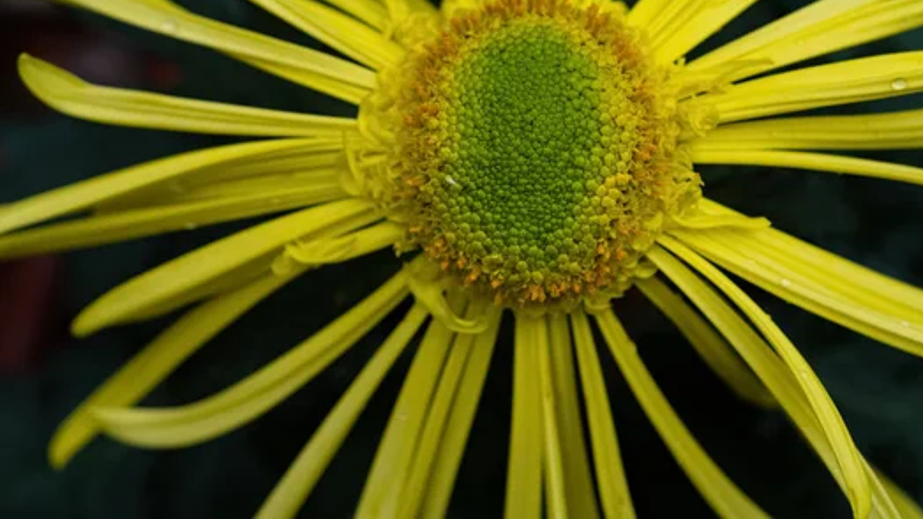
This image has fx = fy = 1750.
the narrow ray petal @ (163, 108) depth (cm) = 13
